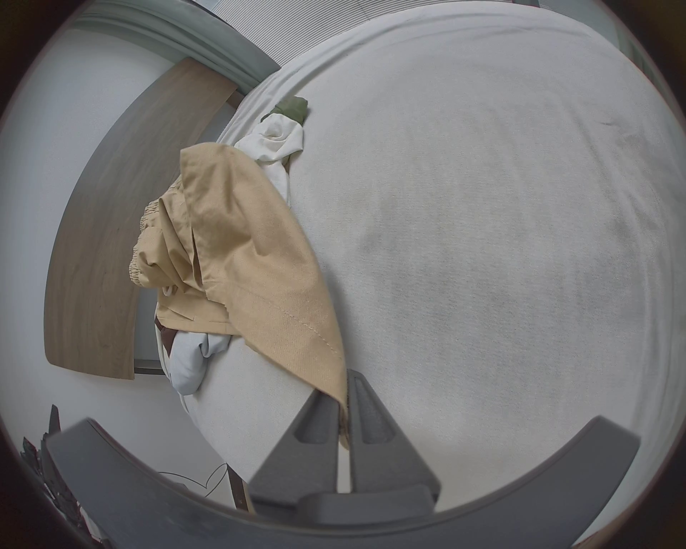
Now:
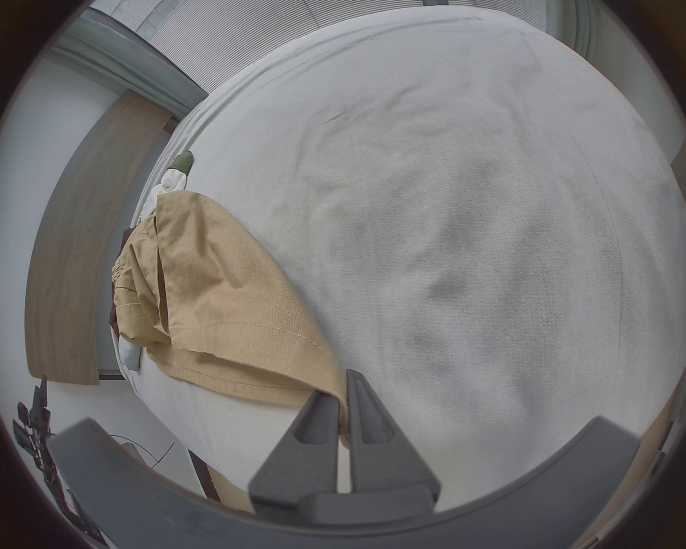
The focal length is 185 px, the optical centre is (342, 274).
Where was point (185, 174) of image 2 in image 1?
[300, 123]
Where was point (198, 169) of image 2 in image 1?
[331, 117]
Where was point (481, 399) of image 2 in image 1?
moved
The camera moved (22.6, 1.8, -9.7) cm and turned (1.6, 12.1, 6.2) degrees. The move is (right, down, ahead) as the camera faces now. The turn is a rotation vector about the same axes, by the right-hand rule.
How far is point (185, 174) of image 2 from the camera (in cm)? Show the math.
In image 1: (300, 123)
Lens distortion: too large to triangulate
Depth ≈ 32.1 cm
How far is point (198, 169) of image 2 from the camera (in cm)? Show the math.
In image 1: (331, 117)
Lens distortion: too large to triangulate
Depth ≈ 30.0 cm
